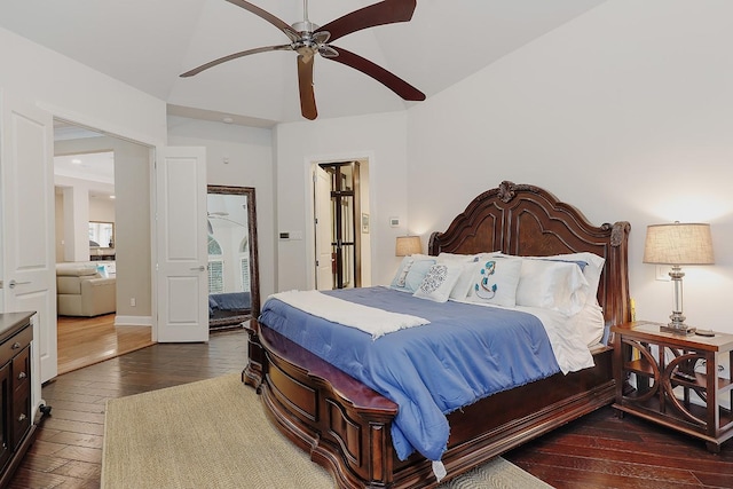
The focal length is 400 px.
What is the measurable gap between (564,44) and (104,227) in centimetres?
1320

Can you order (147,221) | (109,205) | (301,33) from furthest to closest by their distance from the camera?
(109,205) > (147,221) > (301,33)

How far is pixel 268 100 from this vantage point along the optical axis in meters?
5.31

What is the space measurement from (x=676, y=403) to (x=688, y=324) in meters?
0.58

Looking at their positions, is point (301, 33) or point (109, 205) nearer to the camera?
point (301, 33)

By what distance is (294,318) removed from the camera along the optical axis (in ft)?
8.83

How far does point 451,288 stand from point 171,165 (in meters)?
3.64

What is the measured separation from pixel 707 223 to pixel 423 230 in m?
2.85

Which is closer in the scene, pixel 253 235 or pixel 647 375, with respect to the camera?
pixel 647 375

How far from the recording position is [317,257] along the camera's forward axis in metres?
5.57

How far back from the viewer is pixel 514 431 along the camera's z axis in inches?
89.0

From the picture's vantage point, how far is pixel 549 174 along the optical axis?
3510 mm

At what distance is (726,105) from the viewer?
2.45 m

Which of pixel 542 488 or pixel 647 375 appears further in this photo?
pixel 647 375

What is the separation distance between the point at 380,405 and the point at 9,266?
3018 millimetres

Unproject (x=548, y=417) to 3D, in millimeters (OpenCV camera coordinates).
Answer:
(1104, 1052, 2436)

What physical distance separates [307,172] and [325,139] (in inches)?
20.4

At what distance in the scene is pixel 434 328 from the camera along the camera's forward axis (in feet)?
7.00

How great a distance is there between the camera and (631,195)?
9.71 feet

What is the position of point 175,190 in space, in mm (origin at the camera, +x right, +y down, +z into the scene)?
(-2267, -640, 4762)

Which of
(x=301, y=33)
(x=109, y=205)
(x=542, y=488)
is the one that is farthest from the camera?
(x=109, y=205)

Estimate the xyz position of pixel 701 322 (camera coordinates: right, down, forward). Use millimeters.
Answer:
(2187, 508, 2615)

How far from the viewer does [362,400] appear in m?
1.77
